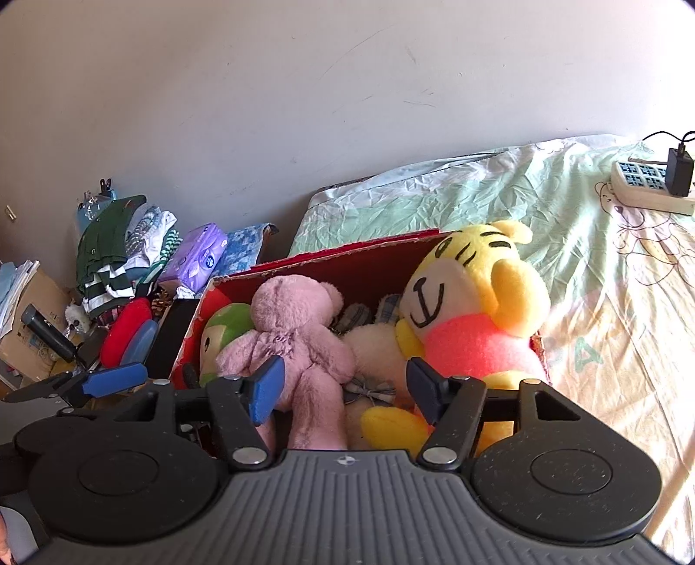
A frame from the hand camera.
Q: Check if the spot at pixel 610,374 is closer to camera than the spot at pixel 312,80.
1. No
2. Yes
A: 2
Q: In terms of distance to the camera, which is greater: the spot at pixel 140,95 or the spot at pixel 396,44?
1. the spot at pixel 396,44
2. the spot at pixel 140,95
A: 2
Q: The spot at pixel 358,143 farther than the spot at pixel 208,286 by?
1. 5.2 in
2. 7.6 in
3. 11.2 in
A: 3
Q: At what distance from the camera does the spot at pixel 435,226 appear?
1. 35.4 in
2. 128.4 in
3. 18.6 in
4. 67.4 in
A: 3
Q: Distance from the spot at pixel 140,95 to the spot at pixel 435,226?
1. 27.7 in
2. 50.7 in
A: 1
